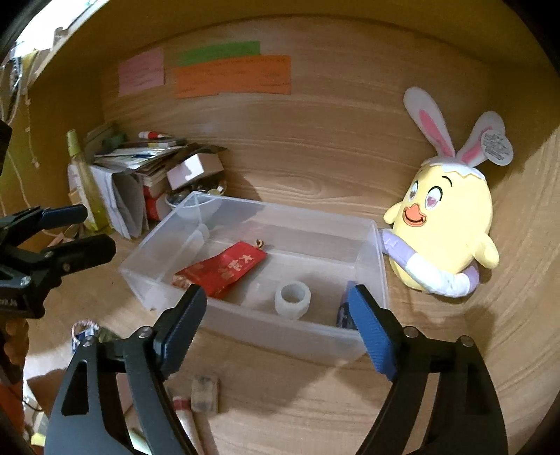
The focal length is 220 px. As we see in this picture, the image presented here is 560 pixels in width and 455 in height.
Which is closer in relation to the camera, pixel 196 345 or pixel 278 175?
pixel 196 345

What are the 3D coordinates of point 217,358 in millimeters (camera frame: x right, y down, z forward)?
(-60, 129, 192)

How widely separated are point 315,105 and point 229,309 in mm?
289

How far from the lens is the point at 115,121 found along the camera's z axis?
0.36m

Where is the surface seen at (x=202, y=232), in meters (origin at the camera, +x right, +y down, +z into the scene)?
(-0.114, -0.002, 0.325)

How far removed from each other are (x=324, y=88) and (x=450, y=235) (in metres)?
0.25

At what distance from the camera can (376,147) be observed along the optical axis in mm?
287

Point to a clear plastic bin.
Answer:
[280, 336]

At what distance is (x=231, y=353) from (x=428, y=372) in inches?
7.70

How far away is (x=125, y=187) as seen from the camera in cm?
28.1

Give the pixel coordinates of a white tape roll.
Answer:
[292,299]

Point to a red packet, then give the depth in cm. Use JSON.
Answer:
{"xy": [224, 270], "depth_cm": 27.0}

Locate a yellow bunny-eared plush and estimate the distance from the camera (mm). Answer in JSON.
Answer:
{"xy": [445, 228], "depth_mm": 183}

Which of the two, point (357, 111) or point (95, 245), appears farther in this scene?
point (357, 111)

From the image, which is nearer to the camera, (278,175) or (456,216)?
(456,216)

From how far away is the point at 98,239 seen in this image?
101mm

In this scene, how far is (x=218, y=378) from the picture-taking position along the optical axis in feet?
0.57

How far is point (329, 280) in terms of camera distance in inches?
10.86

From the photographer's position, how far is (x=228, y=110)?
1.024ft

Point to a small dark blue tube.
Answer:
[345,312]

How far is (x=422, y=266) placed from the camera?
19.0 centimetres

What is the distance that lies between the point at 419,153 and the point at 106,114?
0.67 m
